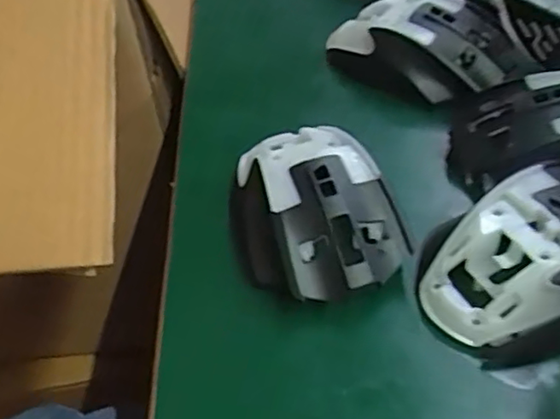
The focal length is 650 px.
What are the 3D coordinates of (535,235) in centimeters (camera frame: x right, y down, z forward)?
(10.4, 1.0, 26.4)

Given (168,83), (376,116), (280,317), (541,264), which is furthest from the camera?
(168,83)

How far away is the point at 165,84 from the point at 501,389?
30.9cm

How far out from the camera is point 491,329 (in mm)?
261

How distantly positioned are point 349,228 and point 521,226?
0.234 feet

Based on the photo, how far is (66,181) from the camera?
33.6 centimetres

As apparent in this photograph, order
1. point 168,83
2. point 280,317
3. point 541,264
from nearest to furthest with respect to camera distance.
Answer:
point 541,264 → point 280,317 → point 168,83

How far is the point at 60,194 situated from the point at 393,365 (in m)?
0.188

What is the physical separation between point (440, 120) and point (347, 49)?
0.074 m

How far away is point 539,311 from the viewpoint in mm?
253

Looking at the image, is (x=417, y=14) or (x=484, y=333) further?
(x=417, y=14)

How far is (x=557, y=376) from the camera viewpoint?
0.838ft

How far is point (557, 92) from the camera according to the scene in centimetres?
31.3

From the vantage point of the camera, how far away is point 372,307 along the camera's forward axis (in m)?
0.281

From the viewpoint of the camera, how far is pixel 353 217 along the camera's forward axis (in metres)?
0.284

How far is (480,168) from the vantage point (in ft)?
1.072

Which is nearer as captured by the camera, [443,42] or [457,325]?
[457,325]

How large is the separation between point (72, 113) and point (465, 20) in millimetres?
231

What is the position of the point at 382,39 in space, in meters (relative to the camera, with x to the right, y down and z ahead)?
(0.060, -0.099, 0.376)

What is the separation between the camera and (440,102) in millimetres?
369

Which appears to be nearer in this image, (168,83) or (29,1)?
(29,1)

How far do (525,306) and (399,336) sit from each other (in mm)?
52

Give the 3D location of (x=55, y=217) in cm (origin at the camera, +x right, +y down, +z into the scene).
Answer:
(-11.4, 0.4, 32.8)
